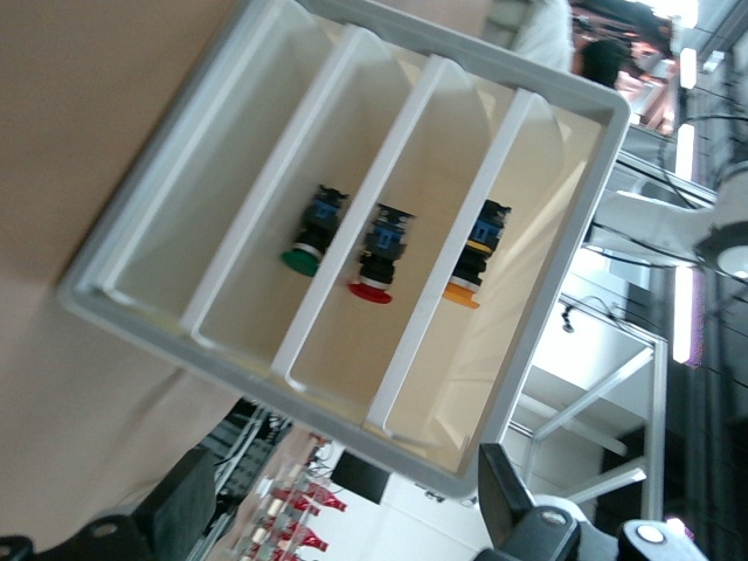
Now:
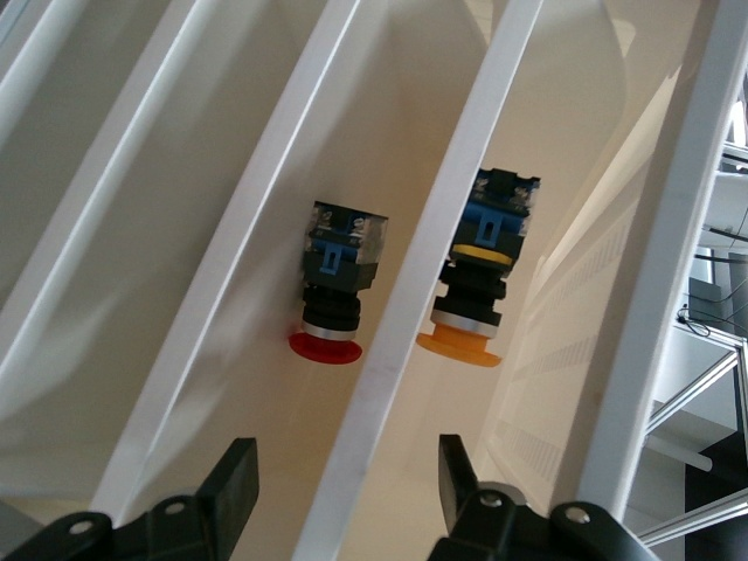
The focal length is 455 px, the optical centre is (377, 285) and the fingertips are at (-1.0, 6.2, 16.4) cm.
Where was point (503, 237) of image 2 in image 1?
[488, 238]
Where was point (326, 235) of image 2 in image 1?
[383, 224]
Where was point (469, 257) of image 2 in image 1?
[469, 247]
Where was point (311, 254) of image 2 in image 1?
[372, 235]
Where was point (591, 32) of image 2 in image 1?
[547, 129]
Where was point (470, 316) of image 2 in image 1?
[466, 279]
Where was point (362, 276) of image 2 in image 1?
[399, 251]
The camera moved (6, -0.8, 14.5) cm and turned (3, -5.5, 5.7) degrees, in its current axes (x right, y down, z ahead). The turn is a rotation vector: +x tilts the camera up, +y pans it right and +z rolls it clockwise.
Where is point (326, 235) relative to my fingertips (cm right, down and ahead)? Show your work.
In image 1: (383, 224)
Lens distortion: small
Corrected for the turn = (383, 224) rotated by (-3, 5.5, -5.7) degrees = (422, 245)
Parallax in x = 422 − 326 = 96 px
Pixels from centre = 422 − 377 = 45 px
Depth = (focal length × move right − pixels from centre × move ahead) / parallax = (455 × 6 − 45 × 14.5) / 96 = (2730 − 652.5) / 96 = 2077.5 / 96 = 21.6 cm
Right of the camera = (x − centre x) × depth / focal length = (326 − 377) × 21.6 / 455 = -2.4 cm
Down from the camera = (y − centre y) × depth / focal length = (235 − 285) × 21.6 / 455 = -2.4 cm
From the fingertips = (right, down, depth) − fingertips = (-2.4, -2.4, 21.6) − (-1.0, 6.2, 16.4) = (-1.4, -8.6, 5.2) cm
Between the fingers? no
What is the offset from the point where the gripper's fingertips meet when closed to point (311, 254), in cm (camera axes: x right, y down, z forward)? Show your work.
In image 1: (372, 235)
Lens distortion: small
Corrected for the turn = (372, 235) rotated by (-3, 5.5, -5.7) degrees = (412, 257)
Parallax in x = 412 − 311 = 101 px
Pixels from centre = 412 − 377 = 35 px
Depth = (focal length × move right − pixels from centre × move ahead) / parallax = (455 × 6 − 35 × 14.5) / 101 = (2730 − 507.5) / 101 = 2222.5 / 101 = 22.0 cm
Right of the camera = (x − centre x) × depth / focal length = (311 − 377) × 22.0 / 455 = -3.2 cm
Down from the camera = (y − centre y) × depth / focal length = (254 − 285) × 22.0 / 455 = -1.5 cm
From the fingertips = (right, down, depth) − fingertips = (-3.2, -1.5, 22.0) − (-1.0, 6.2, 16.4) = (-2.2, -7.7, 5.6) cm
Between the fingers? no
